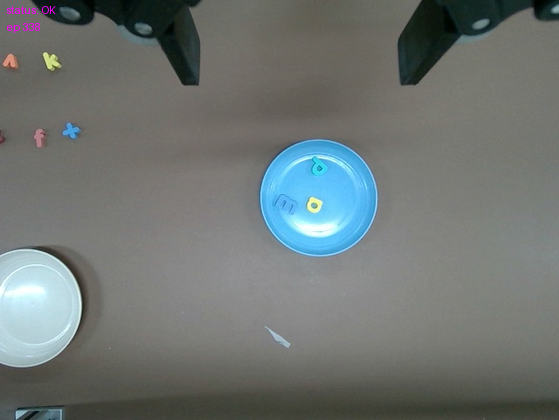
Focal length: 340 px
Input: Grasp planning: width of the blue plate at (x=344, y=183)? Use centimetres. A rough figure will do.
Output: 20
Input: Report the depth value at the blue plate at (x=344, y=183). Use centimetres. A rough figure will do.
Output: 59
